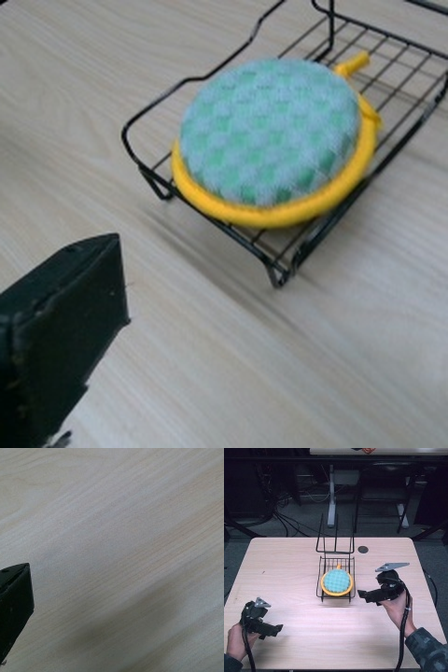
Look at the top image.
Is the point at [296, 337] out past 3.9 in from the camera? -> Yes
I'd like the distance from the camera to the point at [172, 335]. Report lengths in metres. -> 0.247 m
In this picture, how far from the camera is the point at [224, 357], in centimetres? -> 23.2 cm
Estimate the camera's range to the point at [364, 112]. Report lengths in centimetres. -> 23.2 cm
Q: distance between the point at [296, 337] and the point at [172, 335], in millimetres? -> 74 mm
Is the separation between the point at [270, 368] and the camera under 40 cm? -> Yes
